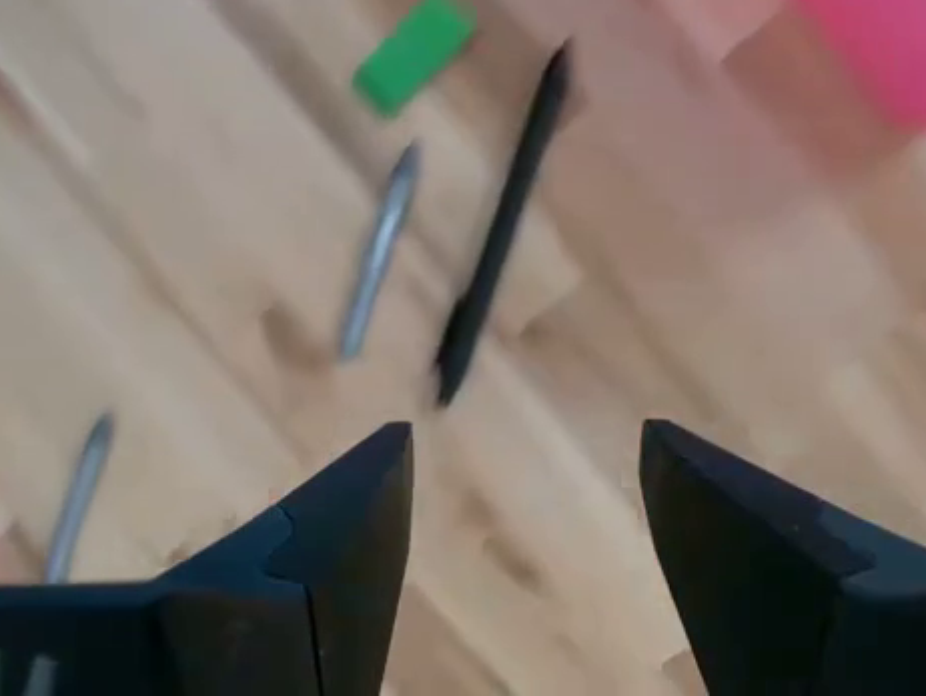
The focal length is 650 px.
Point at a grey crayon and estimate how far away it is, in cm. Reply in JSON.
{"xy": [377, 249], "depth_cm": 25.7}
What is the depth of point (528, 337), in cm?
25.8
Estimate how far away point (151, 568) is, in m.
0.29
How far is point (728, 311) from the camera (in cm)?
24.9
